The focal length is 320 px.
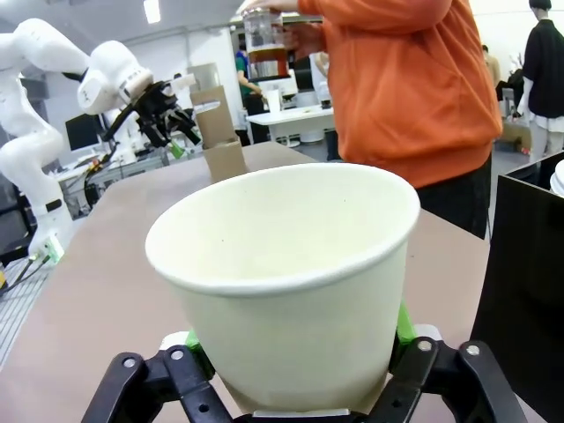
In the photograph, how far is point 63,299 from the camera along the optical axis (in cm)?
37.3

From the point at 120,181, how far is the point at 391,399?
1.111 meters

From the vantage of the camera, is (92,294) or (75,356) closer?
(75,356)

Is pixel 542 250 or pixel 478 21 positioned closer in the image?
pixel 542 250

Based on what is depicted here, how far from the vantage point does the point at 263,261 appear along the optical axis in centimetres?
13.9

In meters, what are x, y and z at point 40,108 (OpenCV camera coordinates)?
(-4.598, -2.099, 4.608)

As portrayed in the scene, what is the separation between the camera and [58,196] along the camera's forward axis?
789 millimetres

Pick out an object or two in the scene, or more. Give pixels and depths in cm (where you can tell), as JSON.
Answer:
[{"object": "ceiling lamp", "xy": [151, 8]}, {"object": "empty white paper cup", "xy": [283, 264], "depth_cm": 14.1}]

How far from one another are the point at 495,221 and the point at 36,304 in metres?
0.549

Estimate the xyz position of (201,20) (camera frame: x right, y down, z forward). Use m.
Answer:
(-1.547, -3.797, 5.190)

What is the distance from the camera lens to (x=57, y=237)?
0.786 meters

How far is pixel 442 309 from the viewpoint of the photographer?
0.258 metres

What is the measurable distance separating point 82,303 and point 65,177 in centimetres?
217.1

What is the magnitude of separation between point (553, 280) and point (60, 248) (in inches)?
41.27

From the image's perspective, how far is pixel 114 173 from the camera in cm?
211.0

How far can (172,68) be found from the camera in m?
5.678

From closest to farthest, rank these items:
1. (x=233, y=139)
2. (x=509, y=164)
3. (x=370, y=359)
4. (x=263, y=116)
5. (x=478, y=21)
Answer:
1. (x=370, y=359)
2. (x=233, y=139)
3. (x=263, y=116)
4. (x=509, y=164)
5. (x=478, y=21)

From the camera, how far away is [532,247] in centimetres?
13.6
